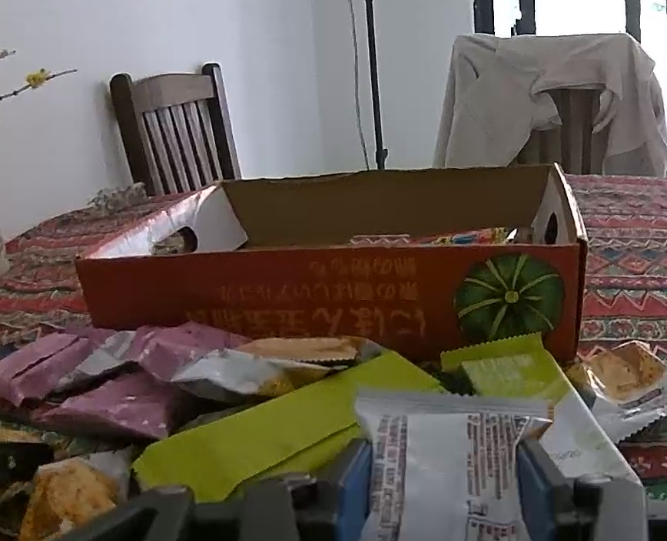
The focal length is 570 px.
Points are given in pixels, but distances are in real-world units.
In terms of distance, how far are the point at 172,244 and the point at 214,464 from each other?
0.319 meters

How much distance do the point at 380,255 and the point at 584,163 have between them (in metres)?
1.094

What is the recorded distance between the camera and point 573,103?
1.190 m

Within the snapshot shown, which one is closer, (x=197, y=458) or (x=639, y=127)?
(x=197, y=458)

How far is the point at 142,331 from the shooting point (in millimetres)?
334

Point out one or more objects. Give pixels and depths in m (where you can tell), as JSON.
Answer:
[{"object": "white printed packet", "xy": [452, 440]}, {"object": "jacket", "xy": [552, 103], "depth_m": 1.202}, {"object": "open orange cardboard box", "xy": [329, 295], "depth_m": 0.322}]

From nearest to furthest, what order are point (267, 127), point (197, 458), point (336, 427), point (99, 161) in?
point (197, 458)
point (336, 427)
point (99, 161)
point (267, 127)

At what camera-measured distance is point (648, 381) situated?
0.791ft

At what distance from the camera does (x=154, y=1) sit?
3.770ft

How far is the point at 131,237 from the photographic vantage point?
1.429 ft

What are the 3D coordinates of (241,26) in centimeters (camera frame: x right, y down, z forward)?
(-28.9, -70.3, 154.0)

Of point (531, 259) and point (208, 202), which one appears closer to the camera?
point (531, 259)

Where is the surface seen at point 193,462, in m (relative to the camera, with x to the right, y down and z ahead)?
(-0.053, 0.067, 0.194)

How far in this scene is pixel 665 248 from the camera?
44.6 cm

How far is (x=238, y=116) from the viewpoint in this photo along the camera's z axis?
1.564 m

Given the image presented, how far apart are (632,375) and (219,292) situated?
23.7 centimetres

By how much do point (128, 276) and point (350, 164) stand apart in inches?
72.03

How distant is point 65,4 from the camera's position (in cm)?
89.3
